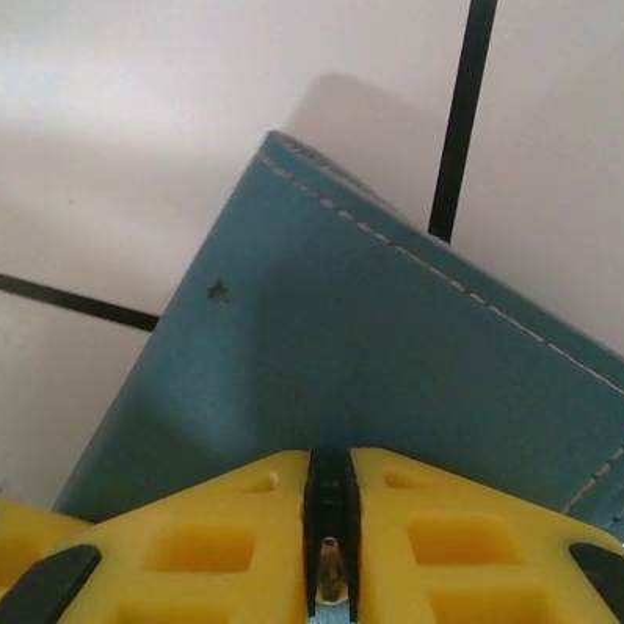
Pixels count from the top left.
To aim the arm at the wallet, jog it 2 millimeters left and 23 millimeters up.
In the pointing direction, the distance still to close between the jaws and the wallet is 8 millimeters.
